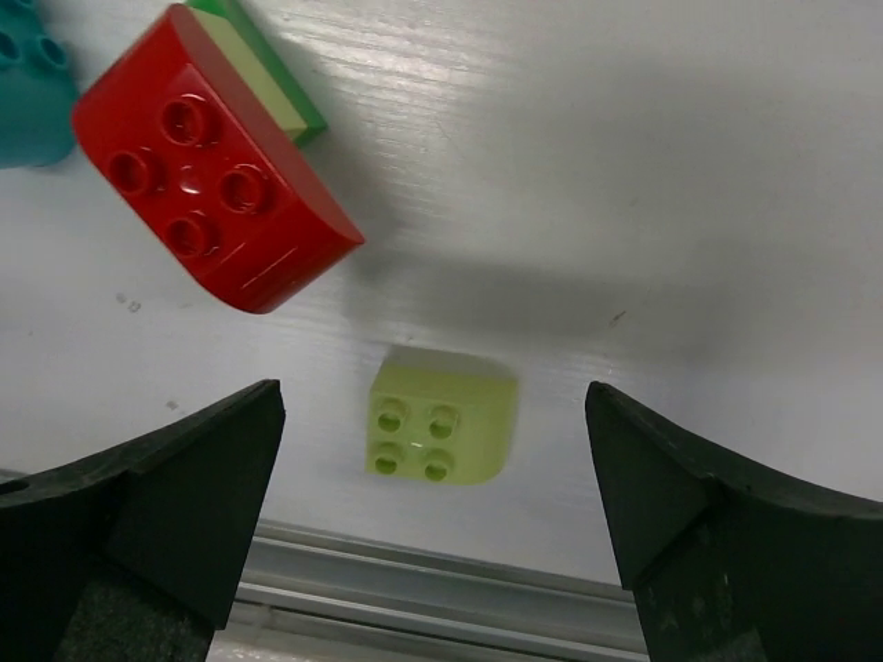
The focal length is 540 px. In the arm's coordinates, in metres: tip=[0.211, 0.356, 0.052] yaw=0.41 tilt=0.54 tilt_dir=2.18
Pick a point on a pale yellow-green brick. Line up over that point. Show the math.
Pale yellow-green brick: pixel (442, 435)
Going straight down, the gripper lands at: (449, 350)
Error right in the picture ~ 0.001 m
Error up in the picture ~ -0.020 m
Picture right, in the arm's axes = (cos(yaw), sin(yaw)) = (cos(0.41), sin(0.41)) = (0.917, 0.399)
Picture up, in the arm's axes = (-sin(yaw), cos(yaw)) = (-0.399, 0.917)
Move = error right * picture right + error up * picture up = 0.001 * (0.917, 0.399) + (-0.020) * (-0.399, 0.917) = (0.009, -0.018) m
New position = tip + move = (0.211, 0.356) + (0.009, -0.018) = (0.220, 0.338) m
Distance to move = sqrt(0.009**2 + (-0.018)**2) = 0.02012 m
Lined up before moving (within 0.02 m)? 0.02012 >= 0.02, so no
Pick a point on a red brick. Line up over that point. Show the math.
Red brick: pixel (207, 159)
Going straight down, the gripper lands at: (449, 350)
Error right in the picture ~ -0.040 m
Error up in the picture ~ 0.064 m
Picture right, in the arm's axes = (cos(yaw), sin(yaw)) = (cos(0.41), sin(0.41)) = (0.917, 0.399)
Picture up, in the arm's axes = (-sin(yaw), cos(yaw)) = (-0.399, 0.917)
Move = error right * picture right + error up * picture up = -0.040 * (0.917, 0.399) + 0.064 * (-0.399, 0.917) = (-0.062, 0.043) m
New position = tip + move = (0.211, 0.356) + (-0.062, 0.043) = (0.149, 0.399) m
Distance to move = sqrt((-0.062)**2 + 0.043**2) = 0.075 m
Lined up before moving (within 0.02 m)? 0.075 >= 0.02, so no
